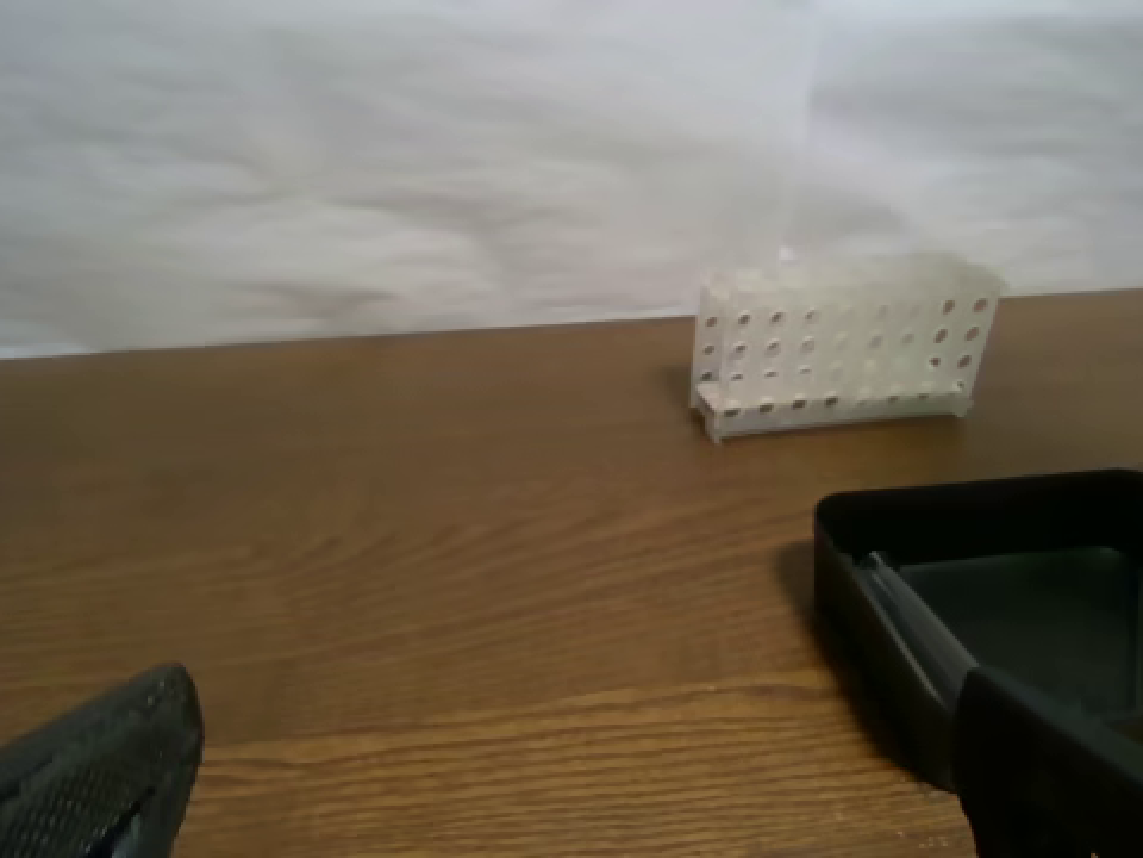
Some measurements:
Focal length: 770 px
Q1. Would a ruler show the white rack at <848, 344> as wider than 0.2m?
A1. nope

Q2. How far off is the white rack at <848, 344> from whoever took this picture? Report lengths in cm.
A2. 46.6

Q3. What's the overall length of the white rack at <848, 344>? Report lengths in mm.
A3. 185

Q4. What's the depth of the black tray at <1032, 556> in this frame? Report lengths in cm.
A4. 38.0

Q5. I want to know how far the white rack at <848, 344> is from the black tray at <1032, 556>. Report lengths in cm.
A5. 15.5

